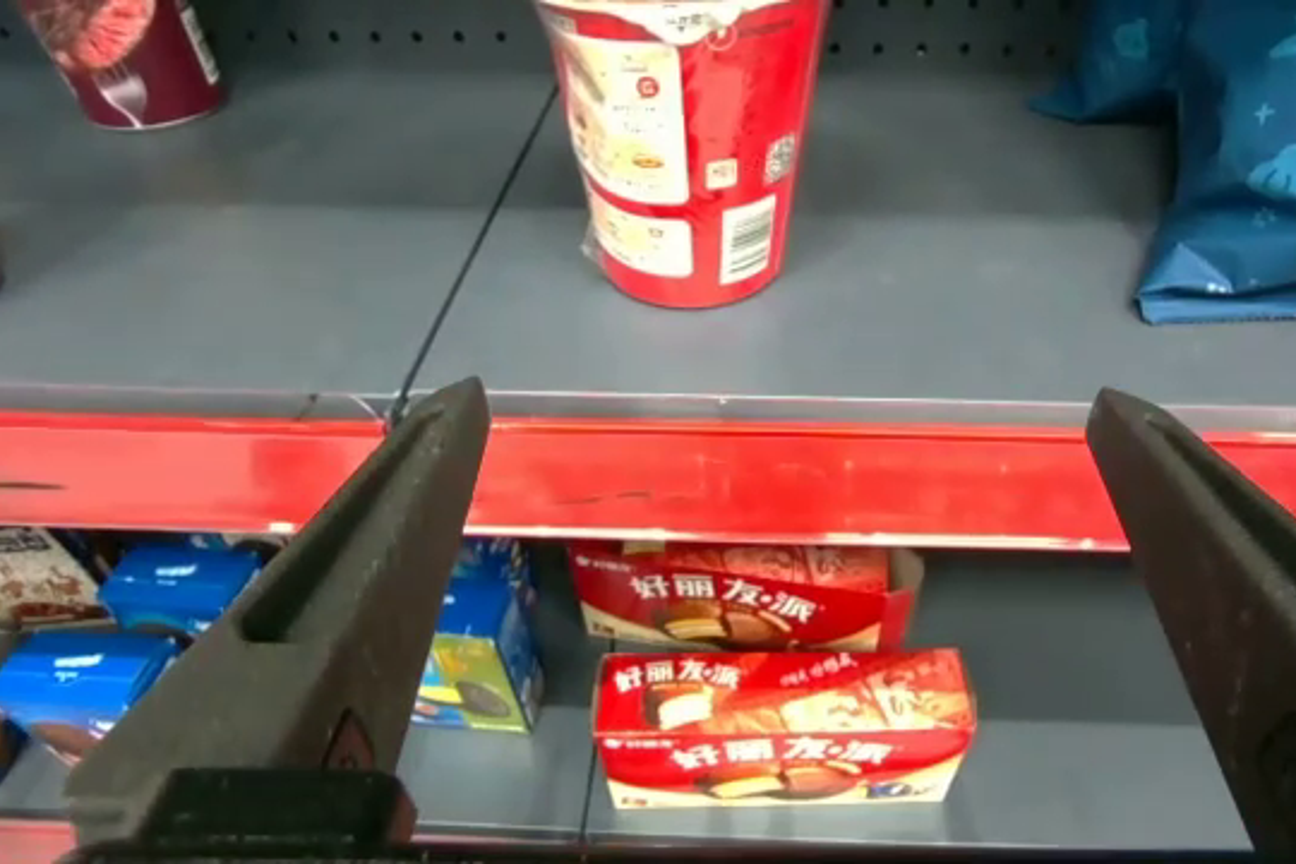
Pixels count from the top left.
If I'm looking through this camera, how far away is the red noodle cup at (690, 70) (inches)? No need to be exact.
It's about 9 in away.
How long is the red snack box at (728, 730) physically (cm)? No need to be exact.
Probably 23 cm.
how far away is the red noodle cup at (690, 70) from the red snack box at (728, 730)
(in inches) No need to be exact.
approx 14 in
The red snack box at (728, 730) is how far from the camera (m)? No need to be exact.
I'd say 0.46 m.
